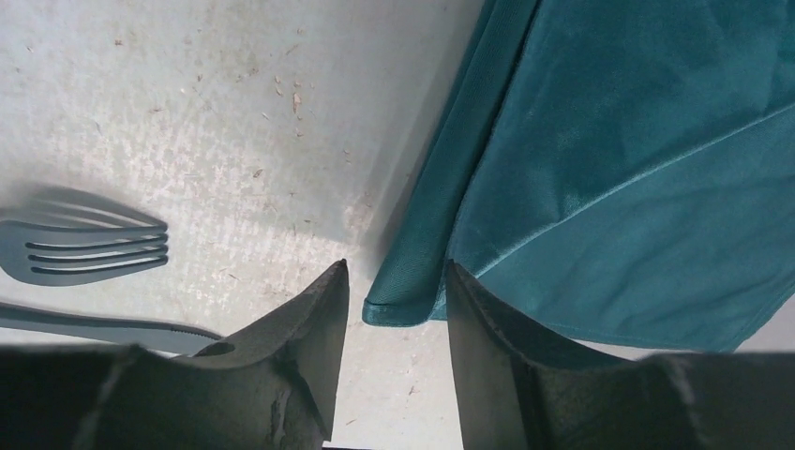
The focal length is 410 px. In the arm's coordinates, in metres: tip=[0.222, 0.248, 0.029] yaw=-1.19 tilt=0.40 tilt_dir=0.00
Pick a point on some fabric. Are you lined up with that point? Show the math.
Fabric: at (624, 220)
Where the gripper would land: (392, 254)
Error right in the picture: about 0.107 m
Error up in the picture: about 0.001 m
Picture right, in the arm's axes = (cos(yaw), sin(yaw)) = (cos(-1.19), sin(-1.19)) = (0.372, -0.928)
Picture up, in the arm's axes = (-sin(yaw), cos(yaw)) = (0.928, 0.372)
Move = error right * picture right + error up * picture up = 0.107 * (0.372, -0.928) + 0.001 * (0.928, 0.372) = (0.041, -0.099) m
Target = tip + move = (0.222, 0.248) + (0.041, -0.099) = (0.263, 0.149) m
Length of the move = sqrt(0.041^2 + (-0.099)^2) = 0.107 m
Lined up (within 0.02 m)? 0.107 >= 0.02, so no
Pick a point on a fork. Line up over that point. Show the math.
Fork: at (51, 255)
Where the gripper would land: (392, 254)
Error right in the picture: about -0.113 m
Error up in the picture: about 0.015 m
Picture right, in the arm's axes = (cos(yaw), sin(yaw)) = (cos(-1.19), sin(-1.19)) = (0.372, -0.928)
Picture up, in the arm's axes = (-sin(yaw), cos(yaw)) = (0.928, 0.372)
Move = error right * picture right + error up * picture up = -0.113 * (0.372, -0.928) + 0.015 * (0.928, 0.372) = (-0.028, 0.110) m
Target = tip + move = (0.222, 0.248) + (-0.028, 0.110) = (0.194, 0.358) m
Length of the move = sqrt((-0.028)^2 + 0.110^2) = 0.114 m
Already lined up (within 0.02 m)? 0.114 >= 0.02, so no
